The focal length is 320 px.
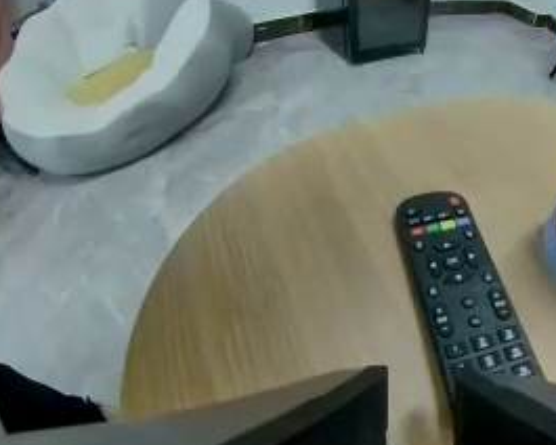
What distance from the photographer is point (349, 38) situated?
116.3 cm

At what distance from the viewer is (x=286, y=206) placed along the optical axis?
22.0cm

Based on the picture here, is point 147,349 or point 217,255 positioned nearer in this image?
point 147,349

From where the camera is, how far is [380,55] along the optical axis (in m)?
1.220

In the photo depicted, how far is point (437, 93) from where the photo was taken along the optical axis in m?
1.014

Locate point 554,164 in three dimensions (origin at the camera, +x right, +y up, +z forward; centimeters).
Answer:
(20.9, 4.6, 17.9)

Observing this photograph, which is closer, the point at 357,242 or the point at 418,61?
the point at 357,242

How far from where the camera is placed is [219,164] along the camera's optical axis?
1.014m

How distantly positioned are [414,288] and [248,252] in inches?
4.01

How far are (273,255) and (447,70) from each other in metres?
1.314

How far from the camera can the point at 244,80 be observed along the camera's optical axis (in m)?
1.333

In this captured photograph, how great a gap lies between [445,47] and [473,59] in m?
0.169

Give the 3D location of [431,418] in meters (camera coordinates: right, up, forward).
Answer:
(0.061, -0.091, 0.119)

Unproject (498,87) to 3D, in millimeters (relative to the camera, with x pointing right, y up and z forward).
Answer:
(825, 557, 977)

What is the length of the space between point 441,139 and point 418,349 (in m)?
0.169

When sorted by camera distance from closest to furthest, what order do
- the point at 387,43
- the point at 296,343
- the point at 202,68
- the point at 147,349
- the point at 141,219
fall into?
the point at 296,343
the point at 147,349
the point at 141,219
the point at 202,68
the point at 387,43

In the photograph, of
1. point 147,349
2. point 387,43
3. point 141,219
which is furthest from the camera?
point 387,43

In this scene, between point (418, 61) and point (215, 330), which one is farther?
point (418, 61)

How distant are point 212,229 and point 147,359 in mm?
88

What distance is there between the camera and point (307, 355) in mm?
156

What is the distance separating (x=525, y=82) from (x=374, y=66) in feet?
2.177

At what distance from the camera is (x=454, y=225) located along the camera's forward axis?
0.157 meters

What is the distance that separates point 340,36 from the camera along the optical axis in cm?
125.0
